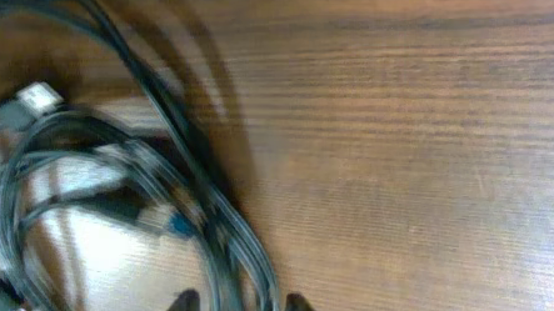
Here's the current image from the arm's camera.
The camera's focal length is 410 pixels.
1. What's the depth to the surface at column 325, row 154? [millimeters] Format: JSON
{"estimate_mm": 111}
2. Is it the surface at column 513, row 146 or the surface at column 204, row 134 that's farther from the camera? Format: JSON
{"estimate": "surface at column 204, row 134"}
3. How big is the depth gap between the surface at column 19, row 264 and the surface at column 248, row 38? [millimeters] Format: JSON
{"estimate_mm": 61}
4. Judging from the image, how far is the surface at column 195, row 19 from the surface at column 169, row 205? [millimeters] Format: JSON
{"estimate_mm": 58}
